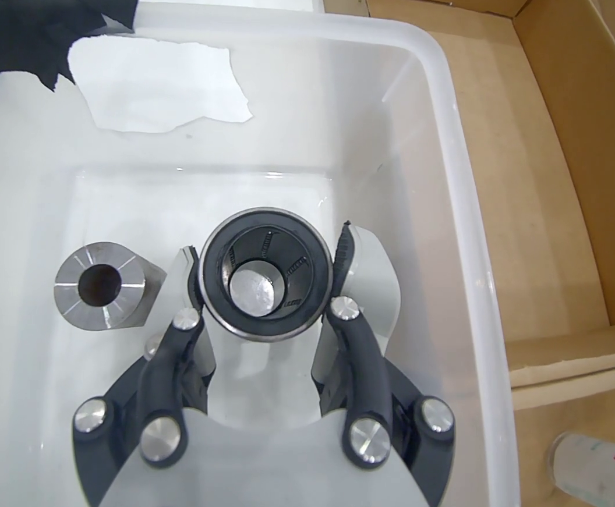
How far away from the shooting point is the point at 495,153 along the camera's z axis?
23.0cm

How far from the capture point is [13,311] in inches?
5.10

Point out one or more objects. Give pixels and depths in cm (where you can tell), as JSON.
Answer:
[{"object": "steel bush", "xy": [101, 287], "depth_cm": 11.4}, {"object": "clear bin", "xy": [264, 13]}, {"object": "bearing", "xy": [264, 287]}]

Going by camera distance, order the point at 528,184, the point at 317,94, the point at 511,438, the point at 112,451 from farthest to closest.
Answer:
the point at 528,184
the point at 317,94
the point at 511,438
the point at 112,451

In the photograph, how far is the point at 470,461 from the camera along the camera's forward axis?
85mm

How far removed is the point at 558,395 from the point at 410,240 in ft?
0.31

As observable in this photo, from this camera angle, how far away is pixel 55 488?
126mm

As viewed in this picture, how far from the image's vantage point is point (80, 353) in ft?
0.47

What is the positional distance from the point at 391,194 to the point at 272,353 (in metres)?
0.11

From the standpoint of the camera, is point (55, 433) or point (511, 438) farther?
point (55, 433)

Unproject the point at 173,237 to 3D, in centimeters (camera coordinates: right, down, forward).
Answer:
(-8.5, -1.0, 16.8)

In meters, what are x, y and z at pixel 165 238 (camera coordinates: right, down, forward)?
(-0.090, -0.009, 0.166)

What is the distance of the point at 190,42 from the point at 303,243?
0.288 feet

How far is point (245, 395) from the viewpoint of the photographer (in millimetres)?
158

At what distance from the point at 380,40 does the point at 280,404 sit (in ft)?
0.61

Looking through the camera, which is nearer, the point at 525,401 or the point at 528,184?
the point at 525,401

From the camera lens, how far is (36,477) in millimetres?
124

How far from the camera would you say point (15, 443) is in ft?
0.40
